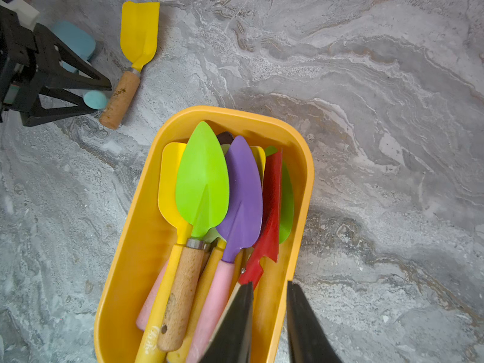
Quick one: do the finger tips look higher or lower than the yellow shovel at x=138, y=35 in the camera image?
Lower
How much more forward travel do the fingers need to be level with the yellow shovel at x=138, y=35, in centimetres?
30.0cm
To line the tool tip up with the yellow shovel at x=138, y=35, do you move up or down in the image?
Up
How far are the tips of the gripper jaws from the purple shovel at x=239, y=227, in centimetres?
10.4cm
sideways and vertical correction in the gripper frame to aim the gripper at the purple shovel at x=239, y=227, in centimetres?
Left by 3.2cm and down by 3.8cm
